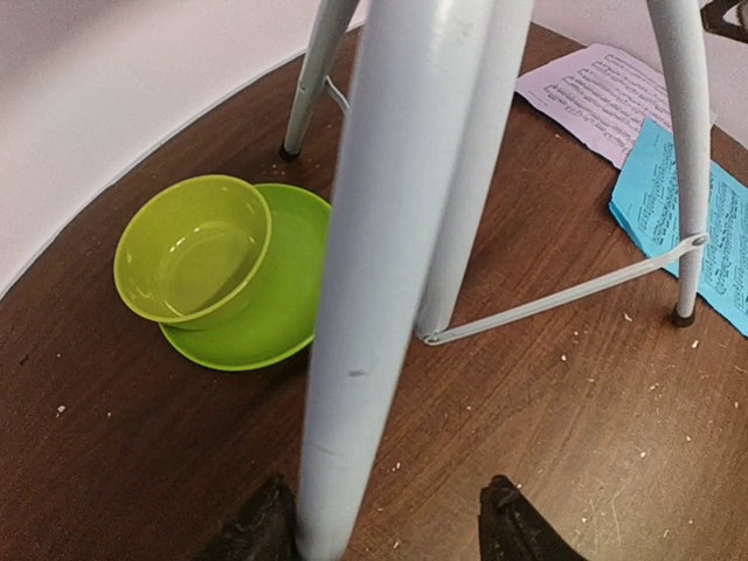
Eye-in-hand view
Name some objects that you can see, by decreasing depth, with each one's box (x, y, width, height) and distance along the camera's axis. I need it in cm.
1. pink printed paper: [515, 44, 157, 125], 38.4 cm
2. blue printed paper: [610, 119, 138, 216], 30.4 cm
3. yellow-green bowl: [113, 175, 158, 155], 26.9 cm
4. green plate: [160, 183, 171, 189], 25.6 cm
5. white metal stool: [282, 0, 429, 561], 3.4 cm

